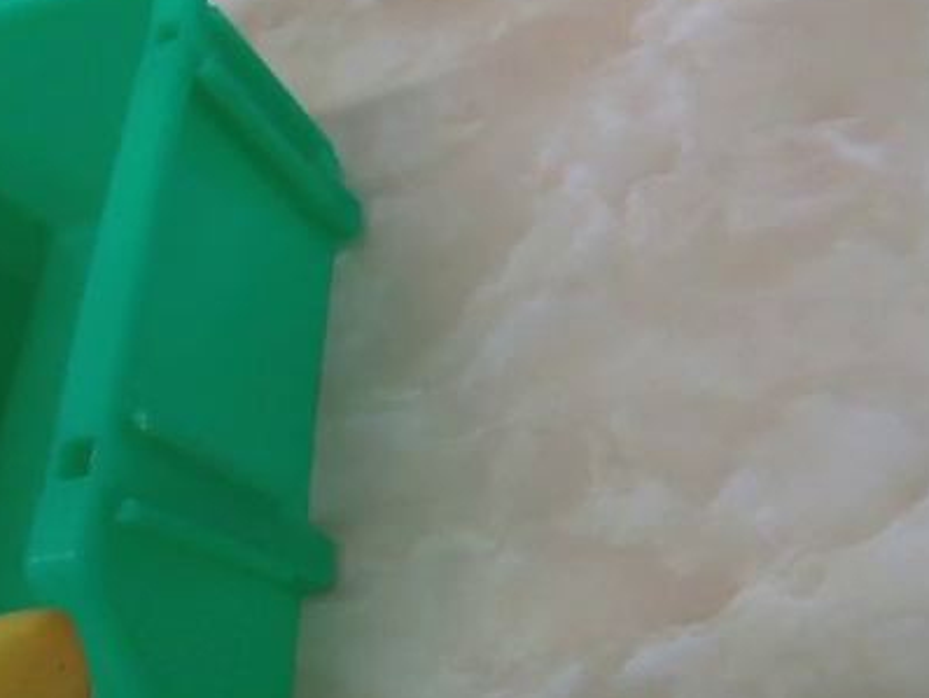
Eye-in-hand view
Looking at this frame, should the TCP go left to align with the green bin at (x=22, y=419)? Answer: Yes
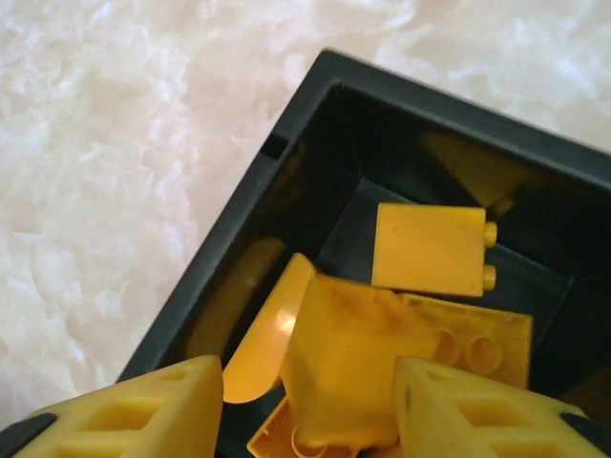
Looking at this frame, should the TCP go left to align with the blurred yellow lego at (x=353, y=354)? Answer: No
